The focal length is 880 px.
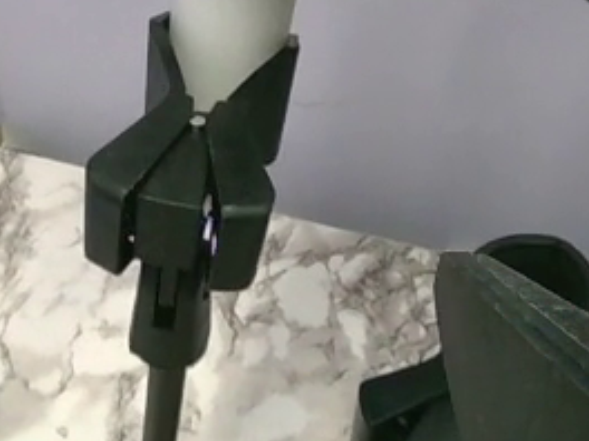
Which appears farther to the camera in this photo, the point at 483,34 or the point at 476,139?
the point at 476,139

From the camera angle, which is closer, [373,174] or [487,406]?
[487,406]

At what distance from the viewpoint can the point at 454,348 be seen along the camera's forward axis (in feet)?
0.469

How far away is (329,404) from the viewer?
533 mm

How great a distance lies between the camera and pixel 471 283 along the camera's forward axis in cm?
13.4

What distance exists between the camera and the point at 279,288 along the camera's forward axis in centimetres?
59.9

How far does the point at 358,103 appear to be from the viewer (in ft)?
2.031

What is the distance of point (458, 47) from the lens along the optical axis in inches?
22.54

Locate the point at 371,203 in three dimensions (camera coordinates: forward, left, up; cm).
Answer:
(67.2, -5.7, 1.3)

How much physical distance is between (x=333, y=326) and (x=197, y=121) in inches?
14.64

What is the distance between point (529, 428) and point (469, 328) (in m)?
0.026

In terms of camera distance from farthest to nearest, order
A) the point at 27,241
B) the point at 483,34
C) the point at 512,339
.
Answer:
the point at 27,241, the point at 483,34, the point at 512,339

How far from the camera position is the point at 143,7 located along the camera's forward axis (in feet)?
2.008

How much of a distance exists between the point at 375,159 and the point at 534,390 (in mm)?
541

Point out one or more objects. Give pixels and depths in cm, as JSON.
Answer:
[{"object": "stand", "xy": [179, 208], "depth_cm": 19.4}]

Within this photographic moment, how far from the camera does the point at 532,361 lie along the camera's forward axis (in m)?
0.110

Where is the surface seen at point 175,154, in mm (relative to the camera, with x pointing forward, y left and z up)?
(209, 29, 16)

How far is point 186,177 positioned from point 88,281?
1.330 feet
